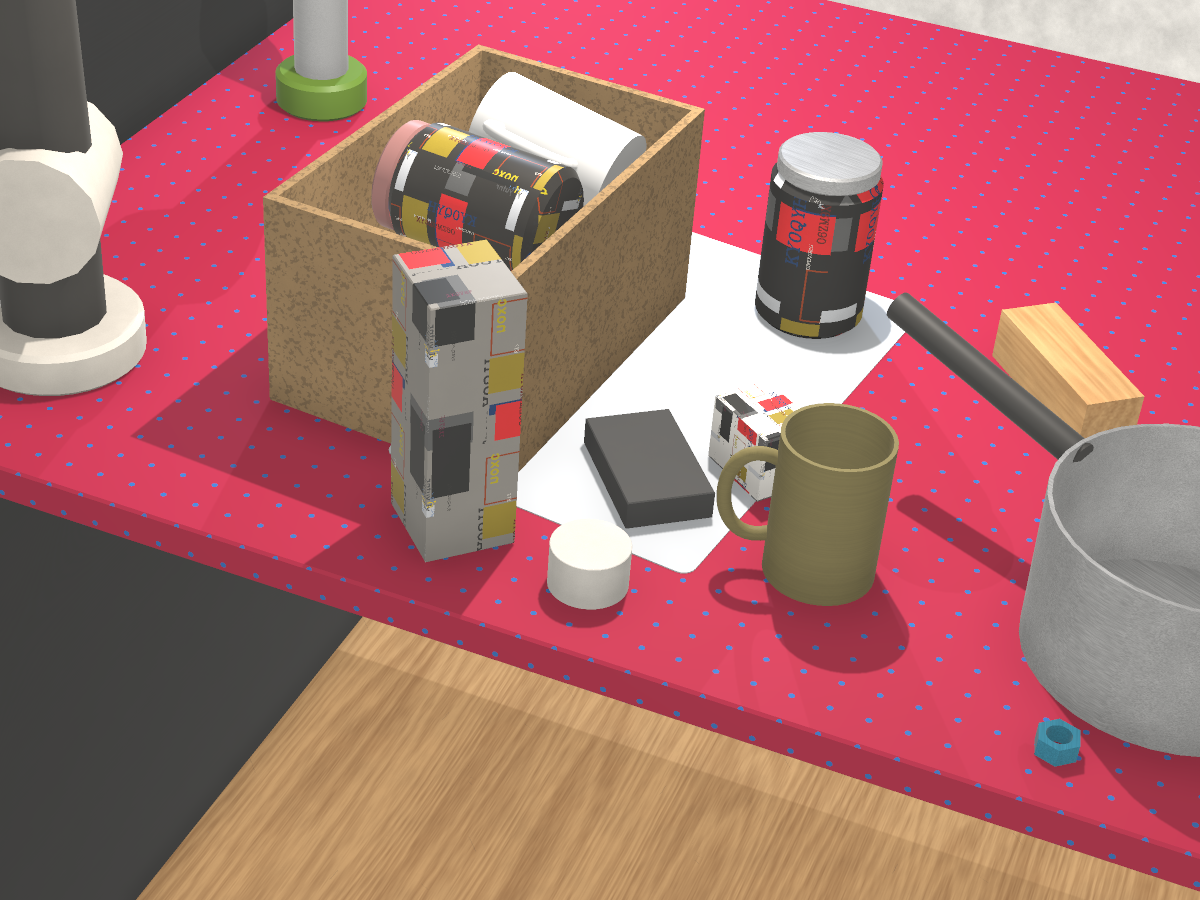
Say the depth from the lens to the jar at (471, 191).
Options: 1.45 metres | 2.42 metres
1.45 metres
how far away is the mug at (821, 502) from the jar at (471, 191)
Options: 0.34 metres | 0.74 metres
0.34 metres
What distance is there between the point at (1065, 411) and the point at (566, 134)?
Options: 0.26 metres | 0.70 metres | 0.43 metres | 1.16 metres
0.43 metres
